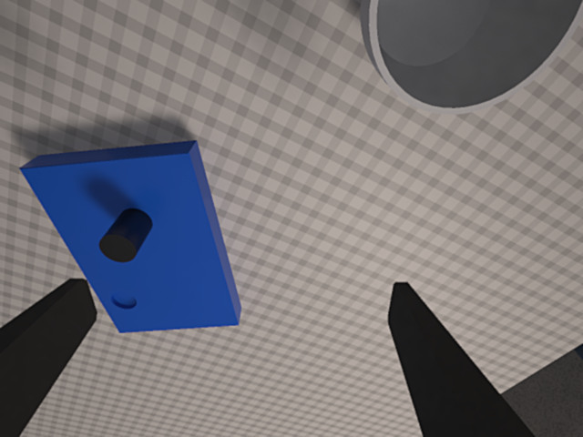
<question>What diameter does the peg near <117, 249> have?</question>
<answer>1.6 centimeters</answer>
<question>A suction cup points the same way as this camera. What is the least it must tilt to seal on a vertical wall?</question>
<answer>56 deg</answer>
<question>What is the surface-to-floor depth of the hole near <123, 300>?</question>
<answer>0.3 centimeters</answer>
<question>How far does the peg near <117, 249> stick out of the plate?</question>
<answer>2.2 centimeters</answer>
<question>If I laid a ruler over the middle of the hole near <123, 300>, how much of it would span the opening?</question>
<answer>1.5 centimeters</answer>
